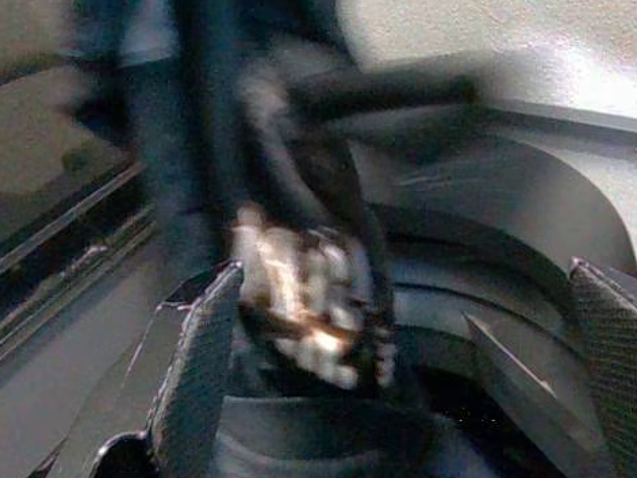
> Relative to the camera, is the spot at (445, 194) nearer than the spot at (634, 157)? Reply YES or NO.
NO
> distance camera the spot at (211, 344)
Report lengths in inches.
3.6 inches
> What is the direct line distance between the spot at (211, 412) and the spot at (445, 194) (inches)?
11.2 inches
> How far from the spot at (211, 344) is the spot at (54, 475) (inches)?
1.1 inches
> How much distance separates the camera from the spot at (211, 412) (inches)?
3.5 inches
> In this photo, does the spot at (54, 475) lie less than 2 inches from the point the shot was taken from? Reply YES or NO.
NO
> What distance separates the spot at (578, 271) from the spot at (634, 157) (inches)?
8.7 inches
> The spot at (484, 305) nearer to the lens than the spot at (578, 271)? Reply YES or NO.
NO
